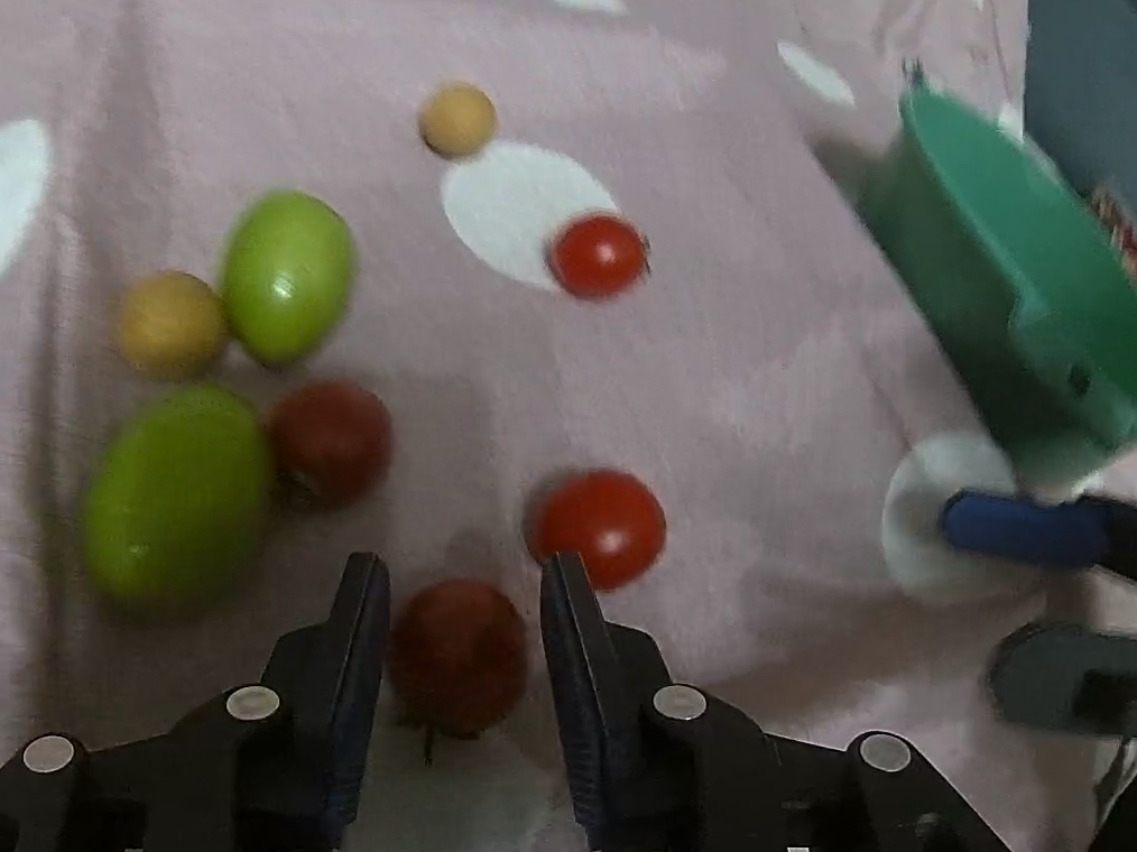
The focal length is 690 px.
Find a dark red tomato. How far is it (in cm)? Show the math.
Position in the image: (329, 443)
Edge pixels: (318, 381), (347, 505)
Size in pixels = √((347 - 318)² + (505 - 381)²) = 127 px
Physical size ≈ 2.8 cm
Depth = focal length × physical size / size in pixels = 690 × 2.8 / 127 = 15.2 cm
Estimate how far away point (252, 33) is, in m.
0.218
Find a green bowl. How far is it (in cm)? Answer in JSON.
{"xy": [1020, 292], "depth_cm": 17.5}
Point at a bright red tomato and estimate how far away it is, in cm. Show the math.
Position in the image: (599, 528)
Edge pixels: (537, 495), (659, 554)
Size in pixels = √((659 - 537)² + (554 - 495)²) = 136 px
Physical size ≈ 3.2 cm
Depth = focal length × physical size / size in pixels = 690 × 3.2 / 136 = 16.2 cm
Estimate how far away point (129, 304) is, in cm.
14.5
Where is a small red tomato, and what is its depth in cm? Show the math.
Position in the image: (593, 258)
Edge pixels: (566, 223), (627, 290)
Size in pixels = √((627 - 566)² + (290 - 223)²) = 91 px
Physical size ≈ 2.8 cm
Depth = focal length × physical size / size in pixels = 690 × 2.8 / 91 = 21.2 cm
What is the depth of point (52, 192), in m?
0.144
